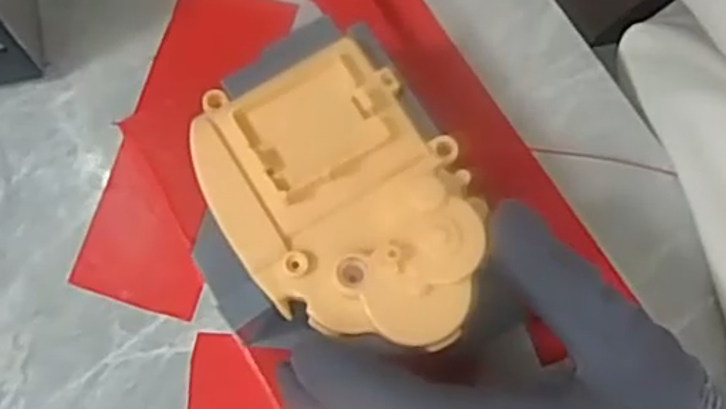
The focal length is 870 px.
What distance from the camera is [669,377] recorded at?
0.829 ft

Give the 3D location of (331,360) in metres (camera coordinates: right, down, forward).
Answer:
(-0.009, 0.045, 0.250)

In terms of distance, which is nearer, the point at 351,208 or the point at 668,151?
the point at 351,208

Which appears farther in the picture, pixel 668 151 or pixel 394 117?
pixel 668 151

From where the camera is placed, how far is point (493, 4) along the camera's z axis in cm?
34.6

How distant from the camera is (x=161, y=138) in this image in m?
0.322

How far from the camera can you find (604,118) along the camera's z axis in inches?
13.27

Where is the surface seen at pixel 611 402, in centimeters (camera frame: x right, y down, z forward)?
(7.1, 5.6, 24.6)

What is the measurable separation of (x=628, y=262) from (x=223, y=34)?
0.178 m

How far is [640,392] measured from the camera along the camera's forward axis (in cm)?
24.7

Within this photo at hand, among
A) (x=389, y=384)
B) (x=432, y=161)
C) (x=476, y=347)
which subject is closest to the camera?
(x=389, y=384)

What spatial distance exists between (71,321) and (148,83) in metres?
0.094

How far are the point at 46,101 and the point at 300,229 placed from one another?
0.132 meters

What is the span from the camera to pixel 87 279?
0.316 meters

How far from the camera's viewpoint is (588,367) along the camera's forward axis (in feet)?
0.820

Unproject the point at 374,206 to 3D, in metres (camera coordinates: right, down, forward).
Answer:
(0.003, 0.001, 0.266)

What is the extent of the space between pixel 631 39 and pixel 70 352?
25.5 cm

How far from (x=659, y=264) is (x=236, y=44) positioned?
0.182 m

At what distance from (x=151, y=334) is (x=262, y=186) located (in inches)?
3.22

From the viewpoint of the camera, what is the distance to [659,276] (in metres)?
0.319

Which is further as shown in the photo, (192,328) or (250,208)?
(192,328)

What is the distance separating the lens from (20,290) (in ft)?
1.032

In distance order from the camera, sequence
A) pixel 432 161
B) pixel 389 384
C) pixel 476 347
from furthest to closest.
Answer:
pixel 476 347 → pixel 432 161 → pixel 389 384
